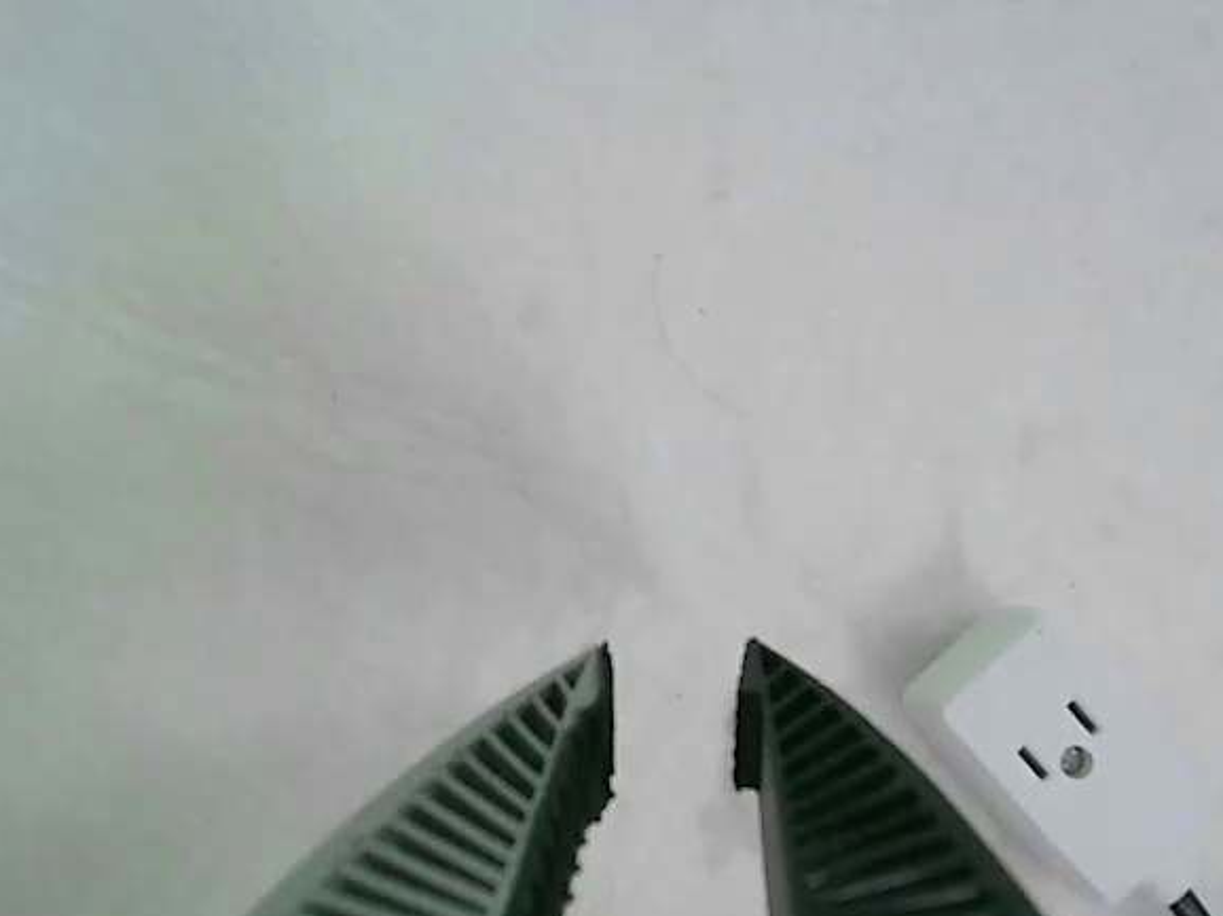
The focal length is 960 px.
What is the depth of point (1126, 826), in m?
0.157
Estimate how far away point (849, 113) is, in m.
0.174
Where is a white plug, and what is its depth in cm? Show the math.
Location: (1065, 752)
Opposite edges: (956, 643), (1190, 876)
Size in pixels = √((1190 - 956)² + (876 - 643)²) = 330 px
Physical size ≈ 5.4 cm
Depth = focal length · physical size / size in pixels = 960 · 5.4 / 330 = 15.7 cm
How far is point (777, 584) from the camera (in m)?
0.172
